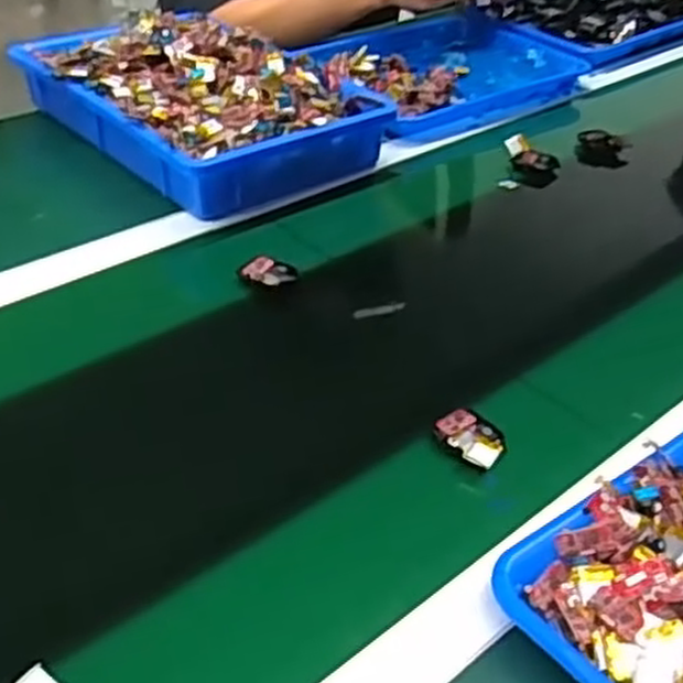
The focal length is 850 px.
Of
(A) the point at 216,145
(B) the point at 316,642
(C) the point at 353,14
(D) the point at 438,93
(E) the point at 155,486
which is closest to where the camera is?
(B) the point at 316,642

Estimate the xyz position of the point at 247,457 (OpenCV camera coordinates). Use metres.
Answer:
(-0.076, 0.094, 0.687)

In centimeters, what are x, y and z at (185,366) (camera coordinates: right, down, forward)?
(-12.3, 2.0, 67.7)

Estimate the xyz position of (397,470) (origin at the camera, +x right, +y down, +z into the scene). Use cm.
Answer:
(3.5, 8.2, 53.9)

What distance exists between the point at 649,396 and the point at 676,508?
0.540ft

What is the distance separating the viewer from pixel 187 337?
678mm

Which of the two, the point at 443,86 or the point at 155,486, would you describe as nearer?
the point at 155,486

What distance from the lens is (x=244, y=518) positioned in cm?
68.2

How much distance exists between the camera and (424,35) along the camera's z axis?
120.2 centimetres

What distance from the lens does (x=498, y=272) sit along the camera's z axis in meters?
2.382

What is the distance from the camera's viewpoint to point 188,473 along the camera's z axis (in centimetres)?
67.2

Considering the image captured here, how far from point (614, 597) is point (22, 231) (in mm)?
578

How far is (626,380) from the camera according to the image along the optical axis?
2.106 feet

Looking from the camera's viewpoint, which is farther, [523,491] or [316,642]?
[523,491]

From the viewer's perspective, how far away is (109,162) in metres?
0.852

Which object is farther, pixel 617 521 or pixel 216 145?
pixel 216 145

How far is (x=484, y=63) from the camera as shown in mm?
1141

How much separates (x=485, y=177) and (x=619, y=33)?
35.5cm

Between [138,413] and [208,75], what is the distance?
38.2 cm

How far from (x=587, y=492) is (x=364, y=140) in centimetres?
47.8

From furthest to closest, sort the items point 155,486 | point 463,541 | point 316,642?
point 155,486 → point 463,541 → point 316,642

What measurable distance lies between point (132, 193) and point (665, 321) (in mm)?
492

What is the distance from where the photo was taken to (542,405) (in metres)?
0.604
